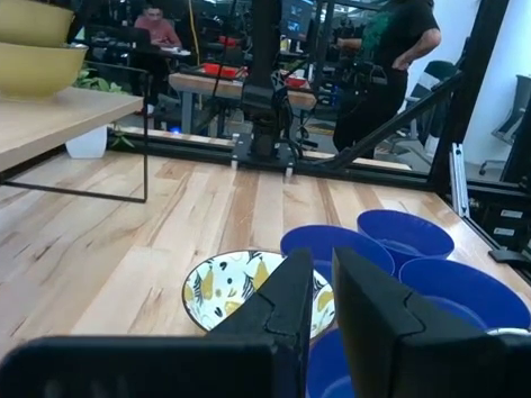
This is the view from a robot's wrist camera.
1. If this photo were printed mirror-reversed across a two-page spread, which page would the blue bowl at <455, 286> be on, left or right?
Left
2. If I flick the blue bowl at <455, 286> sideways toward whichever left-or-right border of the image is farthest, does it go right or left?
Left
